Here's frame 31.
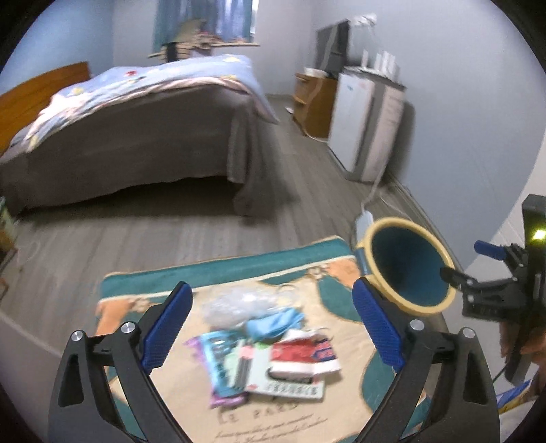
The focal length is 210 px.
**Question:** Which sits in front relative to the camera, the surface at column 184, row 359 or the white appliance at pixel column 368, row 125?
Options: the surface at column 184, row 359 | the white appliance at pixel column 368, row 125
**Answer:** the surface at column 184, row 359

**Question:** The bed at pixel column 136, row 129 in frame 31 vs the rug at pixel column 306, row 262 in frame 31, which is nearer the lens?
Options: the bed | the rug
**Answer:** the rug

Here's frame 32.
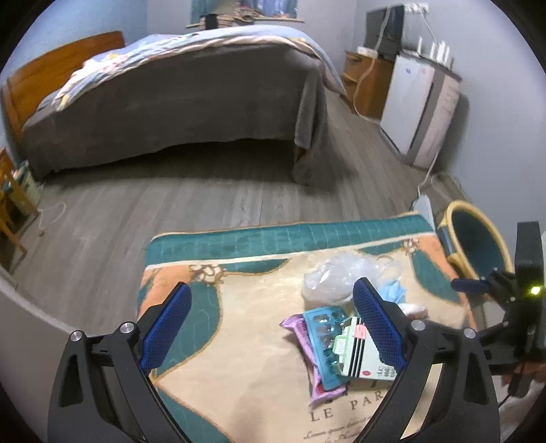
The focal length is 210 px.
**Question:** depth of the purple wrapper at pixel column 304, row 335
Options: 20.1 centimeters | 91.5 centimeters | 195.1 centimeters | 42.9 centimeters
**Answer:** 20.1 centimeters

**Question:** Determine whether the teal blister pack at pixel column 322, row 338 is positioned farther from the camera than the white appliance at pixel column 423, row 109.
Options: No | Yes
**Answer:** No

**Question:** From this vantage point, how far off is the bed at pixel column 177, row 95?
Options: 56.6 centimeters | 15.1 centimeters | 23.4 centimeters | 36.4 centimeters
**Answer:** 56.6 centimeters

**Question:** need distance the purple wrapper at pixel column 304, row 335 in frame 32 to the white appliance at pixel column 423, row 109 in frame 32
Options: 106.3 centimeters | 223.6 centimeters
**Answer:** 106.3 centimeters

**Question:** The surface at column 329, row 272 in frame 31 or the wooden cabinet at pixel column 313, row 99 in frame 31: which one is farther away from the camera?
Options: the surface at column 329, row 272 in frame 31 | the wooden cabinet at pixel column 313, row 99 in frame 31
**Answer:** the wooden cabinet at pixel column 313, row 99 in frame 31

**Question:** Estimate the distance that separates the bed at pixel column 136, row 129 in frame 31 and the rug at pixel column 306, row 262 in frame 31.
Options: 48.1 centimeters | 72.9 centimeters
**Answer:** 72.9 centimeters

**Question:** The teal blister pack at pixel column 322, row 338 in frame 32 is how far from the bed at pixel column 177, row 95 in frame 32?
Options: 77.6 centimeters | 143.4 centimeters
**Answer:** 77.6 centimeters

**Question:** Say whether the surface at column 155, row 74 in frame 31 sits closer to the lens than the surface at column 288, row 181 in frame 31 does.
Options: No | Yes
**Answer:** Yes

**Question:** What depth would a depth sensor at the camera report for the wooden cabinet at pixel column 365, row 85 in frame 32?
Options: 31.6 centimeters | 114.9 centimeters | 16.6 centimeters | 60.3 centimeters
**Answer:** 114.9 centimeters

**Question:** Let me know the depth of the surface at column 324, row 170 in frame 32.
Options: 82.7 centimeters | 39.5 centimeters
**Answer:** 82.7 centimeters

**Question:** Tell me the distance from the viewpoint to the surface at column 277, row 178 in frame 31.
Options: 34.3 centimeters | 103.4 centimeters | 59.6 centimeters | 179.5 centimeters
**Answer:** 103.4 centimeters

